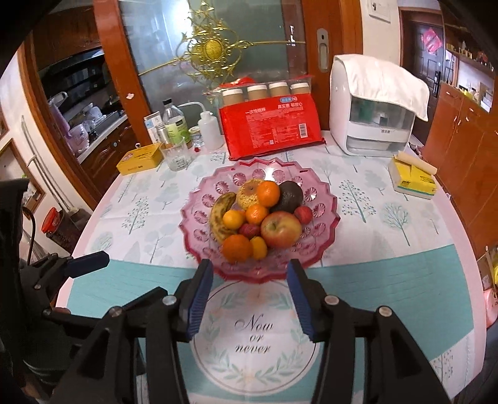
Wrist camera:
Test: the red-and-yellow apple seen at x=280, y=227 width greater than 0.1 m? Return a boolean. false
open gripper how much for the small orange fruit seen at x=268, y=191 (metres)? 0.040 m
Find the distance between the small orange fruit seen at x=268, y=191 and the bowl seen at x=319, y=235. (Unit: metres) 0.109 m
